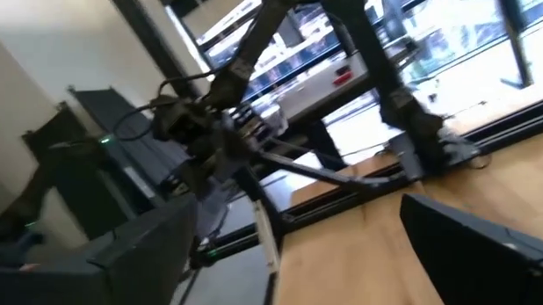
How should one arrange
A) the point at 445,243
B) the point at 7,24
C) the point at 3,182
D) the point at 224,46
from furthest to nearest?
the point at 224,46 > the point at 3,182 > the point at 7,24 > the point at 445,243

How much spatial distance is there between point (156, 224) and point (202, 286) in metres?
2.474

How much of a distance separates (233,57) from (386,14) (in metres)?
2.961

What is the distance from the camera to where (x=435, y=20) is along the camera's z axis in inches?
117.91

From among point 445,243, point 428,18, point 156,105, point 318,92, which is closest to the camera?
point 445,243

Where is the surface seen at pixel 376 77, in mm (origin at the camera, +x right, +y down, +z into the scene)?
(190, -135, 508)

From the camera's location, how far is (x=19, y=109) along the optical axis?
2232 mm

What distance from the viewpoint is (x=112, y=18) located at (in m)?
3.238

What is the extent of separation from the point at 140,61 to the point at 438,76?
3.439m

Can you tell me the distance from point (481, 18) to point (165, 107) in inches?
143.24

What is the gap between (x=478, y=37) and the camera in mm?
2939

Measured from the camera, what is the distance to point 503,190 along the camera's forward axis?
428 millimetres

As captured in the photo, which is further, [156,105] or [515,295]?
[156,105]

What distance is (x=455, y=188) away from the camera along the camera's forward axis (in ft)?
1.599

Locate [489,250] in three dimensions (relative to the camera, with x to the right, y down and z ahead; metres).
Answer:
(0.053, 0.024, 0.067)

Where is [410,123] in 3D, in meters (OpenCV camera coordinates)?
(0.255, -0.053, 0.513)

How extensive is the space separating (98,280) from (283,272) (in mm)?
541

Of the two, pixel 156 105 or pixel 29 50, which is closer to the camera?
pixel 156 105

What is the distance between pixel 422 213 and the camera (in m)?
0.092

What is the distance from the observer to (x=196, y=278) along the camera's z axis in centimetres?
242.8

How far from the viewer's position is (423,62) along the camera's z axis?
3.169 m

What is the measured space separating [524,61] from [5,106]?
12.889 feet

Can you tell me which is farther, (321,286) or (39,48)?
(39,48)
